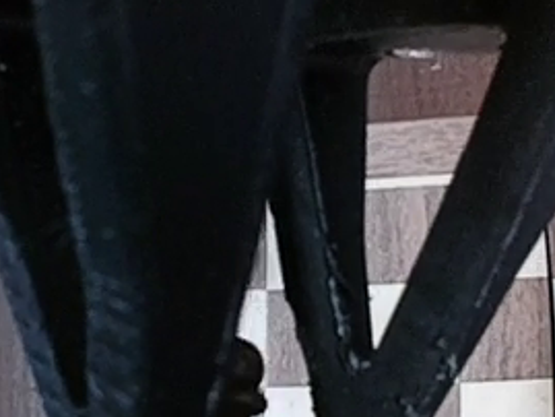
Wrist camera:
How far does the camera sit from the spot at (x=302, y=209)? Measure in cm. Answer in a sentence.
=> The distance from the camera to the spot at (x=302, y=209) is 10.1 centimetres.
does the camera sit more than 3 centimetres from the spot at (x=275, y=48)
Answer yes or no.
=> Yes
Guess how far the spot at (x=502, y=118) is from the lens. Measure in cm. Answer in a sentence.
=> The spot at (x=502, y=118) is at a depth of 7.5 centimetres.
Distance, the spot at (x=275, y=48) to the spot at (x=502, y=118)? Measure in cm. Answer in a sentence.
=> As the crow flies, the spot at (x=275, y=48) to the spot at (x=502, y=118) is 3.9 centimetres.
